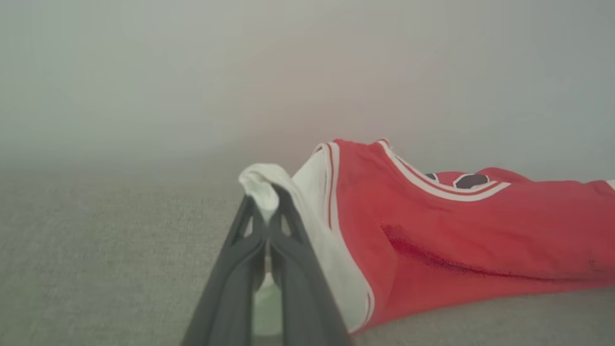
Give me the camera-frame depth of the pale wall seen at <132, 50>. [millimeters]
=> 328 mm
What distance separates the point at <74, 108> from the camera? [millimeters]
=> 354 mm
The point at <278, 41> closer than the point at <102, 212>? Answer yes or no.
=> No
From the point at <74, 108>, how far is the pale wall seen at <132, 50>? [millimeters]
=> 112 mm
